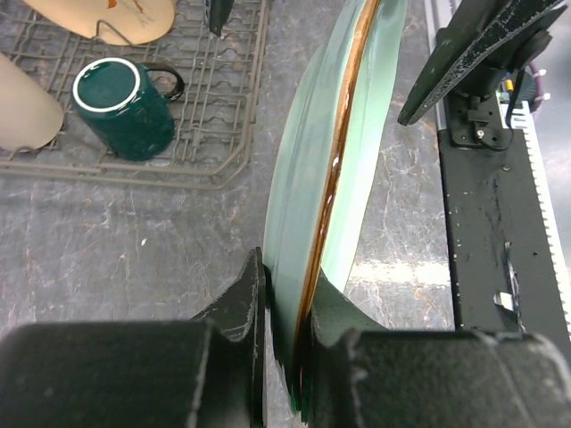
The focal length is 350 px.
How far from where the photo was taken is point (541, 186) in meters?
0.433

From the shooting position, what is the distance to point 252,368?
61mm

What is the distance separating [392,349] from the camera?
0.108ft

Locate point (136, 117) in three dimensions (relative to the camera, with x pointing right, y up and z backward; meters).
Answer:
(-0.163, 0.103, -0.366)

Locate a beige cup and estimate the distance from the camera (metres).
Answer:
[22,107], 0.386 metres

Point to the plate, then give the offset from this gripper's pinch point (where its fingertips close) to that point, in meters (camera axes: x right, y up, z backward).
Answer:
(339, 160), offset (0.013, 0.031, 0.067)

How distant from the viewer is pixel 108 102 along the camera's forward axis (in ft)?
1.161

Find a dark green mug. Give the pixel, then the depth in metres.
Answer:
[126, 107], 0.353 metres

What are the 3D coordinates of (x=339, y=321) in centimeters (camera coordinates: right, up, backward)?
(1.1, -2.3, -7.7)

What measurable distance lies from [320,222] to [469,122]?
45.0cm

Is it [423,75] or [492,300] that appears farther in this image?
[492,300]

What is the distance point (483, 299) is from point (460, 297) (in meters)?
0.025

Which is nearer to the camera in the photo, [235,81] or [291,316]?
[291,316]

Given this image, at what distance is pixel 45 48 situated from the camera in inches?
19.42

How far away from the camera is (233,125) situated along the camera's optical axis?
45.1cm

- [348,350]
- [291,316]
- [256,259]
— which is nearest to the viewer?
[348,350]

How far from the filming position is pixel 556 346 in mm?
367

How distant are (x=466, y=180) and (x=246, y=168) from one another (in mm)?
274

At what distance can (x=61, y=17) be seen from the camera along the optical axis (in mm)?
461

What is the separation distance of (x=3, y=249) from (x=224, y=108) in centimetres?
30.8
